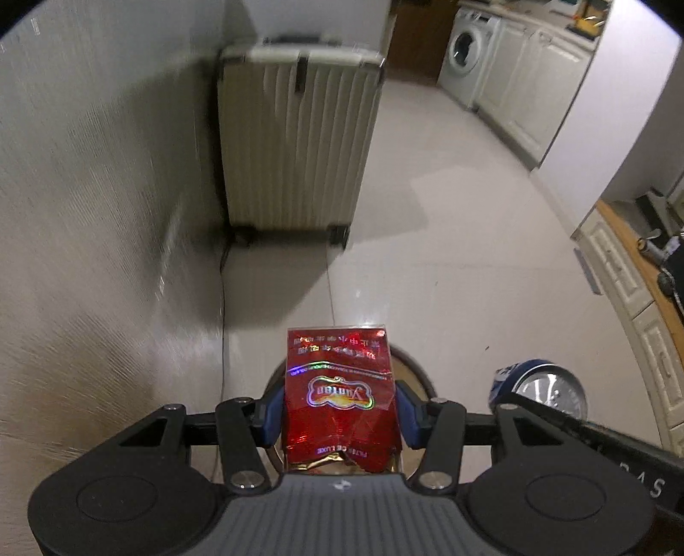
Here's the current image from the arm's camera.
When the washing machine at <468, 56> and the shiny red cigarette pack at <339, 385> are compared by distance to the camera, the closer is the shiny red cigarette pack.
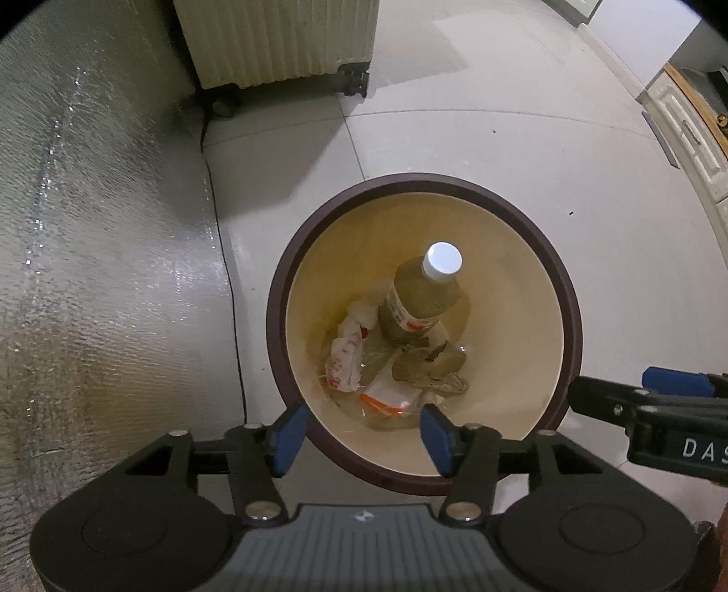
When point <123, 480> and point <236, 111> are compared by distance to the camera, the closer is point <123, 480>.
